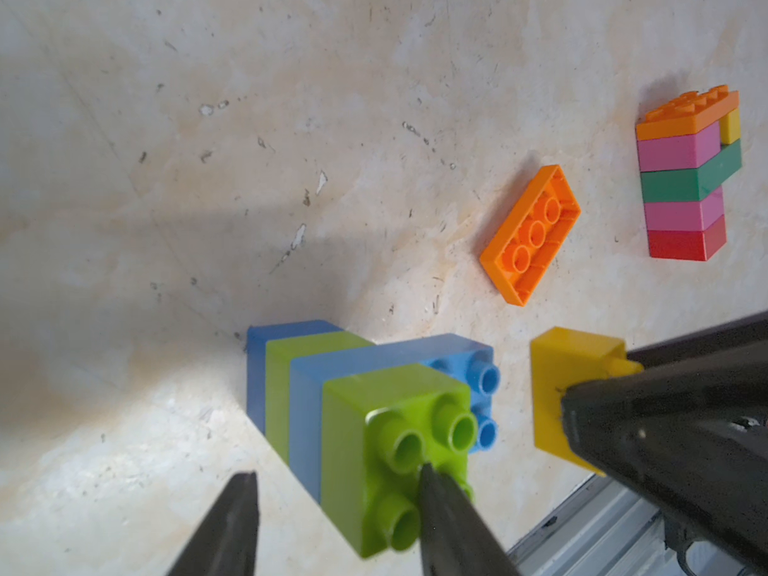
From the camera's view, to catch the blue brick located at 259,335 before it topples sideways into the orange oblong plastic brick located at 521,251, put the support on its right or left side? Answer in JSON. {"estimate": "right"}
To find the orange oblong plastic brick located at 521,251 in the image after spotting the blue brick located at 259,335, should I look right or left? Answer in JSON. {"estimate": "right"}
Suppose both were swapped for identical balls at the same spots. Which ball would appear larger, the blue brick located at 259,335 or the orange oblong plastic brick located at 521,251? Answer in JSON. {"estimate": "the blue brick"}
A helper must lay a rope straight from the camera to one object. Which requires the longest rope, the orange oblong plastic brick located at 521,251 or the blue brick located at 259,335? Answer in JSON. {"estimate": "the orange oblong plastic brick"}
